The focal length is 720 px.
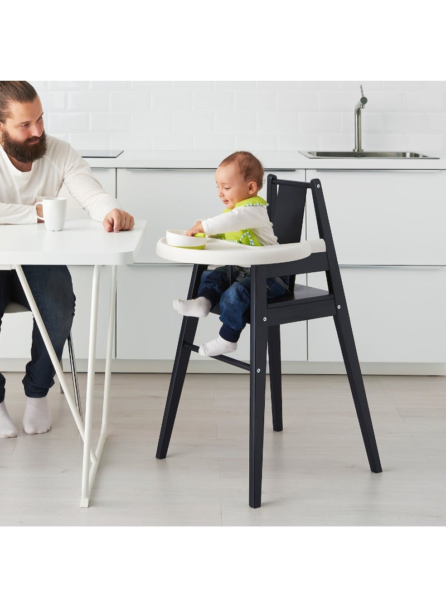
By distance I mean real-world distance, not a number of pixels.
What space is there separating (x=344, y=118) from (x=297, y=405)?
5.26ft

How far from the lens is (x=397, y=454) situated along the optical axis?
247 centimetres

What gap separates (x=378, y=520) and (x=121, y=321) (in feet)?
5.21

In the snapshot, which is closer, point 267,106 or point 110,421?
point 110,421

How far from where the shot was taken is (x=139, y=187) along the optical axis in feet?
10.3

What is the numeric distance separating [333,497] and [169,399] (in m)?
0.60

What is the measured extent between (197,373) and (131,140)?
1269 mm

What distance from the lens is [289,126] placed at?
3.70 m

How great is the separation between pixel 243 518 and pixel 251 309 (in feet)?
1.94

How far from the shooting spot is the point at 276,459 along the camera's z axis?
2.43 metres

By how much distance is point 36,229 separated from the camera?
2.20m

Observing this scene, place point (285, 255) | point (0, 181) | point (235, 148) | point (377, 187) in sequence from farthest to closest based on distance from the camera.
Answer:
1. point (235, 148)
2. point (377, 187)
3. point (0, 181)
4. point (285, 255)

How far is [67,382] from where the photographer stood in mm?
3121

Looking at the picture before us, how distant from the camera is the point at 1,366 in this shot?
330 centimetres

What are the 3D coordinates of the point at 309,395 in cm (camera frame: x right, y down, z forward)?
(37, 39, 306)

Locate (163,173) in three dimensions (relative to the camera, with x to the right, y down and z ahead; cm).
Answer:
(-26, -57, 312)

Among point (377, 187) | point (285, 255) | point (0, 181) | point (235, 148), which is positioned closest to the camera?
point (285, 255)

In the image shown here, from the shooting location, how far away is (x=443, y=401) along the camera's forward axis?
3014 mm

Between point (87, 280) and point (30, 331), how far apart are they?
1.15 ft

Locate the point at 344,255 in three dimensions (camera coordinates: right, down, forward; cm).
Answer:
(54, -21, 318)

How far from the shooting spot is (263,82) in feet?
12.0

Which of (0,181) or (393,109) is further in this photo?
(393,109)

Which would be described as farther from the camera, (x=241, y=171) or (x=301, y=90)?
(x=301, y=90)
